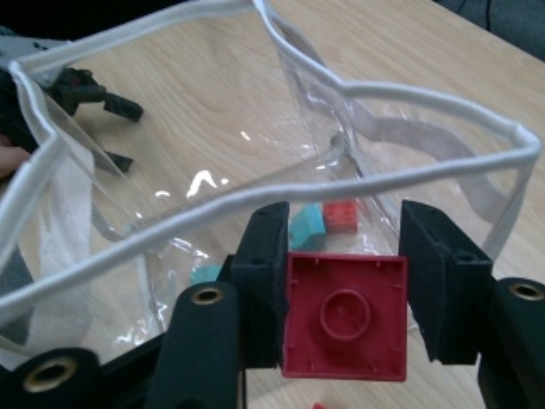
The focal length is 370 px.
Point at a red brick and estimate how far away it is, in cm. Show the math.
Position in the image: (343, 317)
Edge pixels: (344, 378), (347, 254)
Size in the image = sqrt((347 - 344)**2 + (378 - 254)**2) = 124 px
True size ~ 2.9 cm
Depth = focal length * true size / size in the image = 370 * 2.9 / 124 = 8.7 cm
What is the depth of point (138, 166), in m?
0.41
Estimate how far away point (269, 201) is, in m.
0.14
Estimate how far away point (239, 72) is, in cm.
47.7
